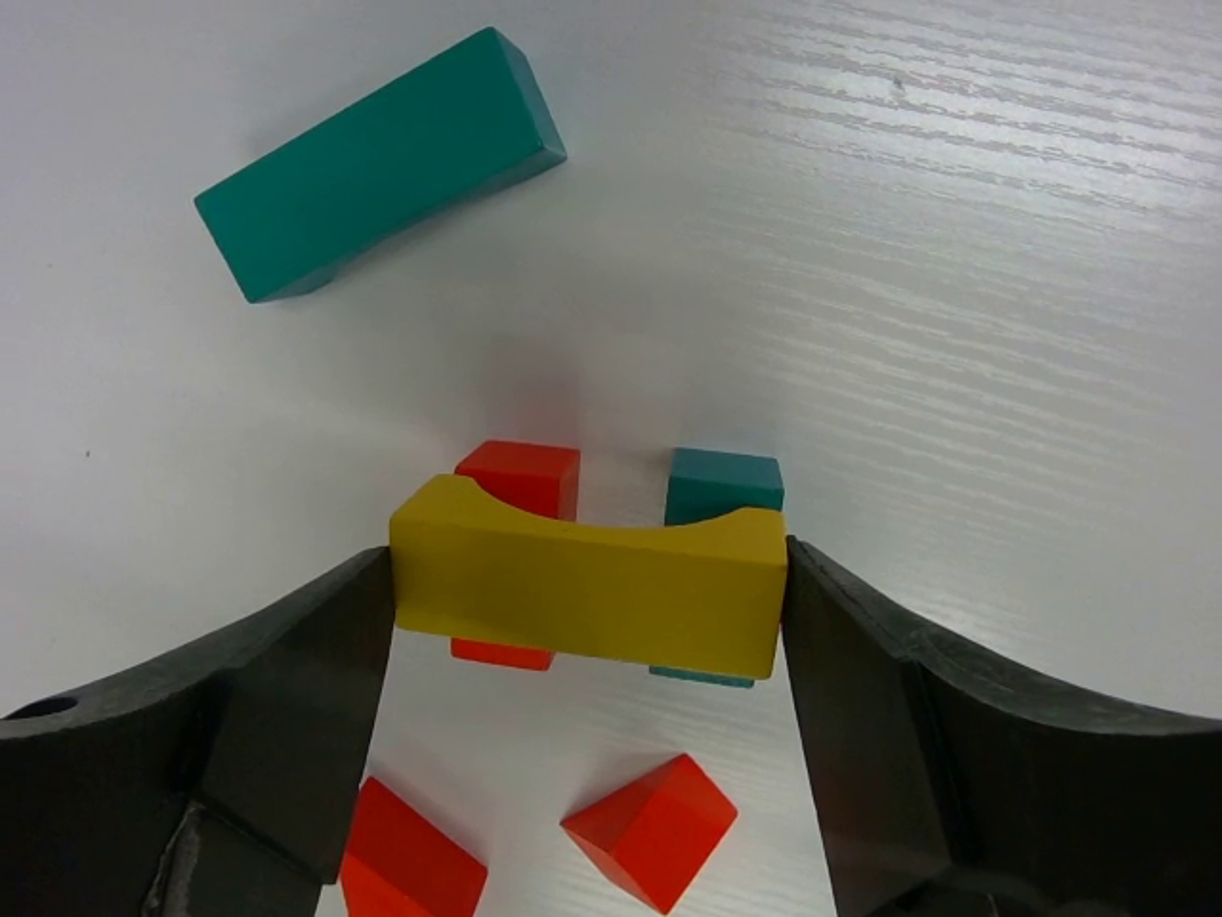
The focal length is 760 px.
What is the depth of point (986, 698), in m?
0.07
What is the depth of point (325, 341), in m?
0.19
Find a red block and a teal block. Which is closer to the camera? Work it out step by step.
Red block: at (646, 835), depth ~ 20.2 cm
Teal block: at (461, 128), depth ~ 14.9 cm
Compare the depths: 14.9 < 20.2
Closer: teal block
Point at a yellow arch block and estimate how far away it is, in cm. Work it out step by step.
Pixel: (680, 597)
Endpoints: (393, 553), (782, 596)
Size in the image = sqrt((782 - 393)**2 + (596 - 553)**2) = 391 px
Real size ~ 7.4 cm
Depth = focal length * real size / size in the image = 760 * 7.4 / 391 = 14.4 cm
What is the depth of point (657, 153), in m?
0.17
